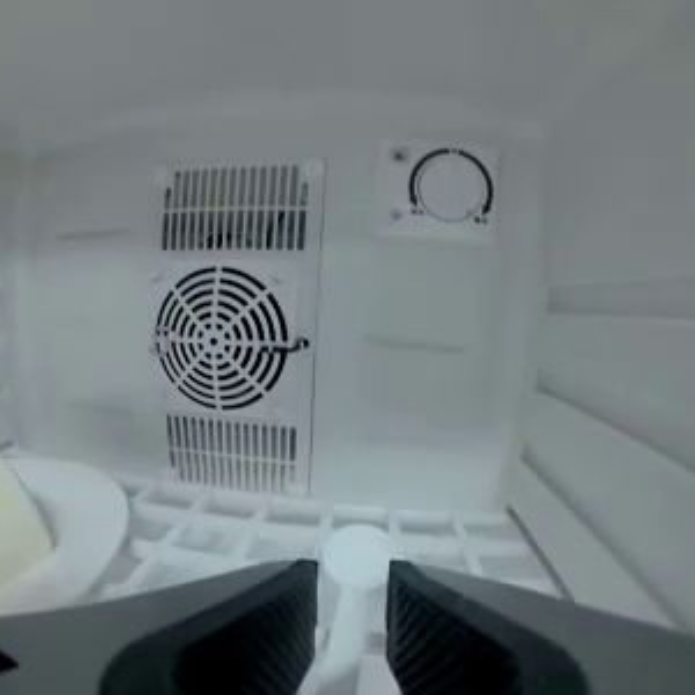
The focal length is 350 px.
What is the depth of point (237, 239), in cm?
18.1
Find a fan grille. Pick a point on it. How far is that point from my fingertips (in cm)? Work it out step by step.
Where the fingertips would meet: pixel (331, 559), depth: about 10.7 cm
Fan grille: pixel (221, 325), depth: about 18.7 cm
Forward = object depth - fingertip depth = 18.7 - 10.7 = 8.0 cm
Right of the fingertips: about -6.7 cm
Down from the fingertips: about -9.2 cm
Distance = sqrt(forward^2 + right^2 + down^2) = sqrt(8.0^2 + (-6.7)^2 + (-9.2)^2) = 13.9 cm
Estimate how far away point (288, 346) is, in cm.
19.2
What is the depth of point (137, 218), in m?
0.18
